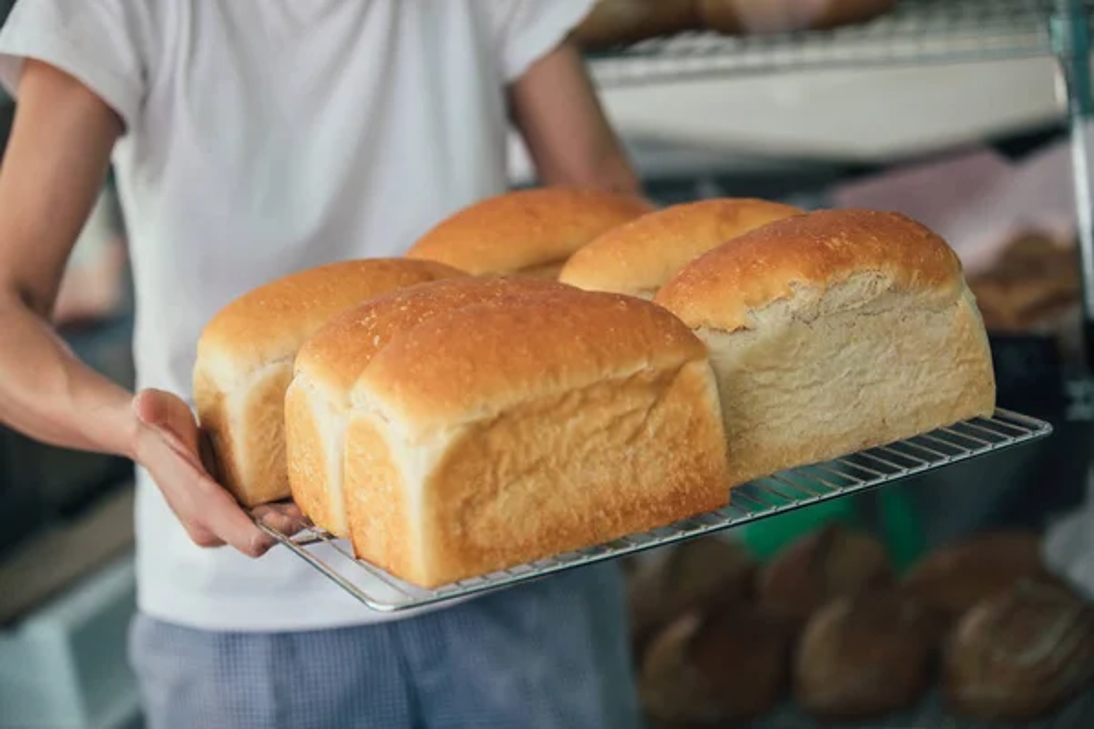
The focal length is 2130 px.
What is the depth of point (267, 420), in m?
1.09
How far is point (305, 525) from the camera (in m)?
1.05
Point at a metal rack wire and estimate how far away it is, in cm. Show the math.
Position in the image: (719, 520)
Edges: (341, 585), (1047, 432)
Size in pixels = sqrt((1047 - 341)^2 + (585 - 432)^2) = 722 px
Real size: about 36.9 cm
Depth = focal length * real size / size in pixels = 2130 * 36.9 / 722 = 108.9 cm
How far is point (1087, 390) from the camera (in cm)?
148.3
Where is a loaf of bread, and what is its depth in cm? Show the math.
Position in the image: (524, 431)
Edges: (290, 427), (717, 401)
Size in pixels = sqrt((717 - 290)^2 + (427 - 401)^2) = 428 px
Real size: about 19.7 cm
Depth = focal length * real size / size in pixels = 2130 * 19.7 / 428 = 98.0 cm
